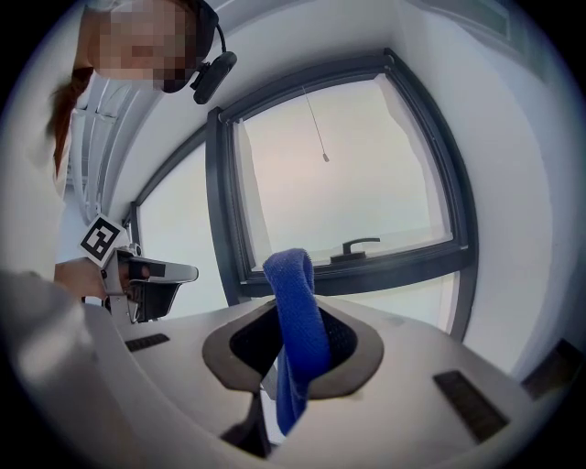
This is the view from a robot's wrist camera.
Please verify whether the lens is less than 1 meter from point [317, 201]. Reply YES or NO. YES
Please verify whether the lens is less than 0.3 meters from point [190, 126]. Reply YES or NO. NO
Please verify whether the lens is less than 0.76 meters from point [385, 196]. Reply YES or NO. YES
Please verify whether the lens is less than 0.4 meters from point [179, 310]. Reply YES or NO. NO
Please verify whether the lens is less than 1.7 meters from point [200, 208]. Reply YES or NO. YES
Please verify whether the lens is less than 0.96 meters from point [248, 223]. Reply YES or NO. YES
